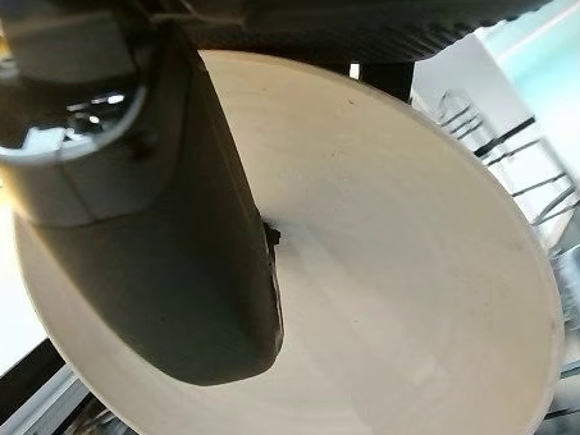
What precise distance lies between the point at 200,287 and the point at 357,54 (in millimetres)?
51

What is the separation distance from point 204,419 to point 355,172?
0.128 meters

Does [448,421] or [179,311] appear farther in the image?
[448,421]

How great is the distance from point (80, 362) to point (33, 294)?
33 millimetres

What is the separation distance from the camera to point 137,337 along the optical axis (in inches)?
2.86

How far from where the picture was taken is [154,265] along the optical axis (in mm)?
61

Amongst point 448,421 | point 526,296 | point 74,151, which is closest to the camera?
point 74,151

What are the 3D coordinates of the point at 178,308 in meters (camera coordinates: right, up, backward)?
(-0.020, -0.016, -0.068)

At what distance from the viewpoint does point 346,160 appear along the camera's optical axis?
99 millimetres

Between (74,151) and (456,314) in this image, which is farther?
(456,314)

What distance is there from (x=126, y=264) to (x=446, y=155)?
0.066 meters

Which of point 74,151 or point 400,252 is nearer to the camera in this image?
point 74,151

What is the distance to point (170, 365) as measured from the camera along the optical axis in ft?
0.260

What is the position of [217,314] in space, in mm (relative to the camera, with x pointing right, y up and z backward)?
(-14, -18, -72)

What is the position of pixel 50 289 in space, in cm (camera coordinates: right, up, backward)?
(-8.7, -2.6, -14.0)

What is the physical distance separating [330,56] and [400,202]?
44mm

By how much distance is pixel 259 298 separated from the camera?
0.263ft

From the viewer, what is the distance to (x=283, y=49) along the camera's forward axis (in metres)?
0.070

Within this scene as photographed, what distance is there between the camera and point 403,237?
0.111 meters

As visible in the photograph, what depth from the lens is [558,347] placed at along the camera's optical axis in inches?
3.60

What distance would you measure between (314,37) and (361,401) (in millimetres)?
133

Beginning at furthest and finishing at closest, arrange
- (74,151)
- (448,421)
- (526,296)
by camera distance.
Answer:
(448,421) → (526,296) → (74,151)

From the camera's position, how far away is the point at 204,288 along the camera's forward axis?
6.7 cm
